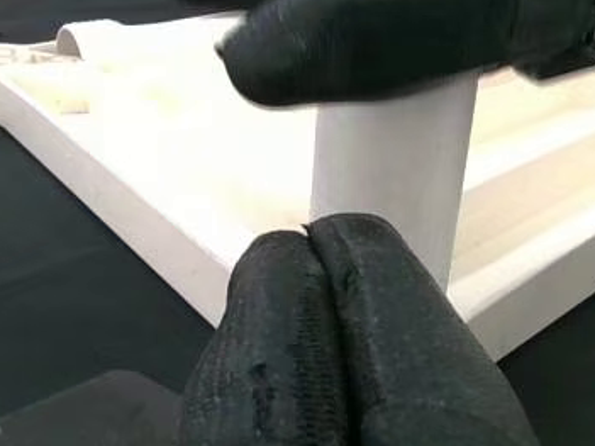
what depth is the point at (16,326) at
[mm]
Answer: Roughly 253 millimetres.
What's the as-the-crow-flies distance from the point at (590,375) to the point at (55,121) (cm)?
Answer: Approximately 25.6 centimetres.
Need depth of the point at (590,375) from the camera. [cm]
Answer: Approximately 24.3 centimetres.
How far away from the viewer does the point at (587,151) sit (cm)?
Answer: The depth is 31.3 centimetres.
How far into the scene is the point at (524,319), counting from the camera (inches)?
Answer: Maybe 10.0 inches.
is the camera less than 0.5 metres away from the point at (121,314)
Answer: Yes
